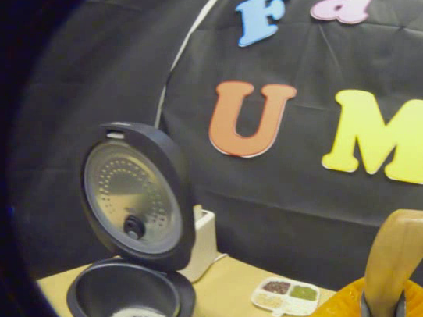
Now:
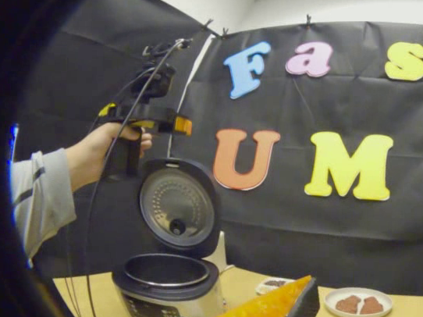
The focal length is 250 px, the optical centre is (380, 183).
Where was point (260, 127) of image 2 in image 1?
[272, 80]
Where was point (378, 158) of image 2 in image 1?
[420, 130]
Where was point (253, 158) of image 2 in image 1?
[259, 117]
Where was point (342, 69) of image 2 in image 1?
[383, 17]
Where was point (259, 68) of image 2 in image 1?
[278, 13]
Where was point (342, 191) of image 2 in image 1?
[371, 168]
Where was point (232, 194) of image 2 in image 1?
[230, 161]
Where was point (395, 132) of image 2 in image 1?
out of view
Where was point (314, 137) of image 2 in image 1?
[340, 95]
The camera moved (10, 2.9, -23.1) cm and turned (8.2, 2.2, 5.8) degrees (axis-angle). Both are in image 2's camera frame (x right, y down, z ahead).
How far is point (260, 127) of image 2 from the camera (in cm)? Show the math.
Same point in image 1: (272, 80)
Lens distortion: too large to triangulate
Estimated depth ≈ 102.7 cm
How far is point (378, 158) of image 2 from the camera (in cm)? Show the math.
Same point in image 1: (420, 130)
Lens distortion: too large to triangulate
Estimated depth ≈ 103.4 cm
